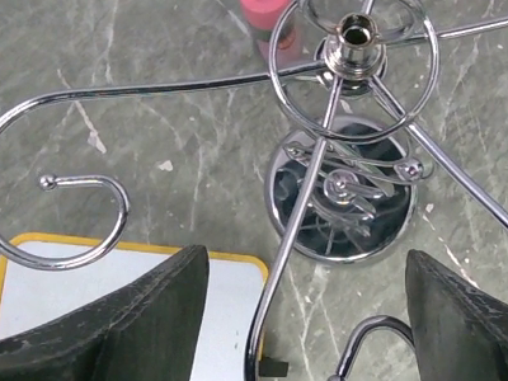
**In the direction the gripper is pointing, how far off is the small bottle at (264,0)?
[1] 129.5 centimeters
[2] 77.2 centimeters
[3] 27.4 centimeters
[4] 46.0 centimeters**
3

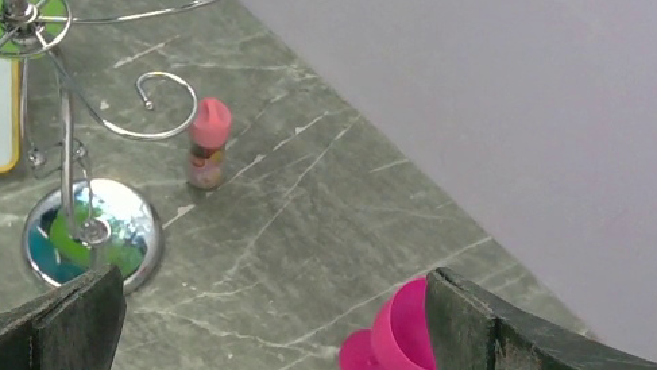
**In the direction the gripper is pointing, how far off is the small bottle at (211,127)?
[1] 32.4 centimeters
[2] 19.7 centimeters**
1

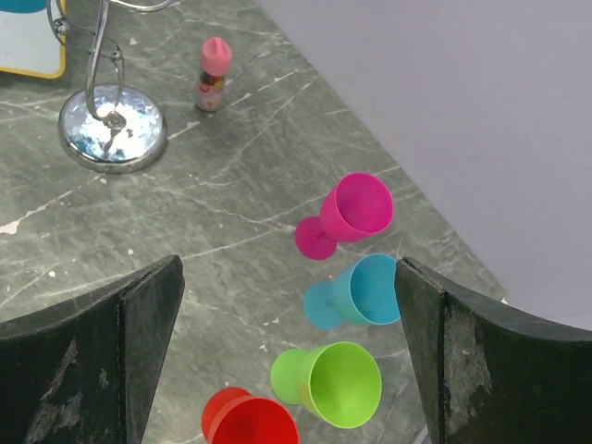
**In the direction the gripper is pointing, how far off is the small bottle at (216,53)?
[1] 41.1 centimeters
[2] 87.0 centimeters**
1

